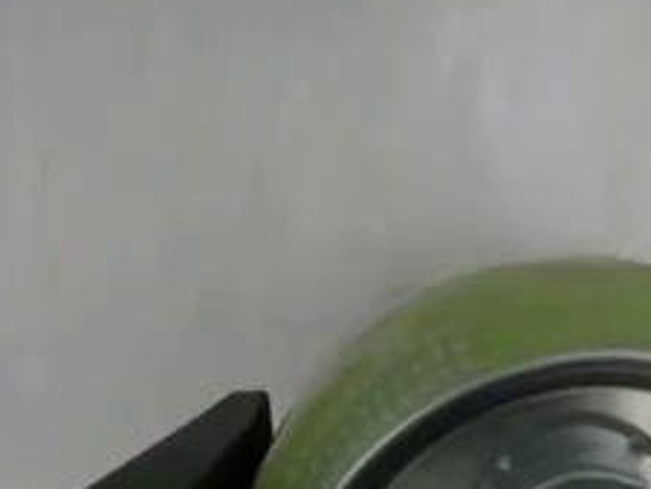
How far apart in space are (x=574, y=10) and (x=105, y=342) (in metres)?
0.145

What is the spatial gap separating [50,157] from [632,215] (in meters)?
0.147

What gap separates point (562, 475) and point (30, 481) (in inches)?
7.91

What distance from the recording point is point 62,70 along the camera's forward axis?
9.98 inches

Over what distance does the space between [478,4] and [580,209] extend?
0.189ft

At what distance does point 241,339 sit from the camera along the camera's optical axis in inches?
9.62

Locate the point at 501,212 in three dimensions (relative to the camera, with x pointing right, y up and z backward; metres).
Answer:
(0.045, 0.008, -0.236)

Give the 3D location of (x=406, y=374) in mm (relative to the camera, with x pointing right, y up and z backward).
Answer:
(8, -12, -86)

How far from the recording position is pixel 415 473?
8.0cm

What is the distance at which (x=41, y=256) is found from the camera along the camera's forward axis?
25.2 centimetres

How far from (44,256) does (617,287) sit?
191 mm

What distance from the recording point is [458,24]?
23.9 cm

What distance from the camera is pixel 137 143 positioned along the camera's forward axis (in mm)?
250

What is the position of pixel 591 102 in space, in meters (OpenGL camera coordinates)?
(0.067, 0.036, -0.234)

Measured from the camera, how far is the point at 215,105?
0.812 feet

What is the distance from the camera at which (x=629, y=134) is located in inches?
9.14

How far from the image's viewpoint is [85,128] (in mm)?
252
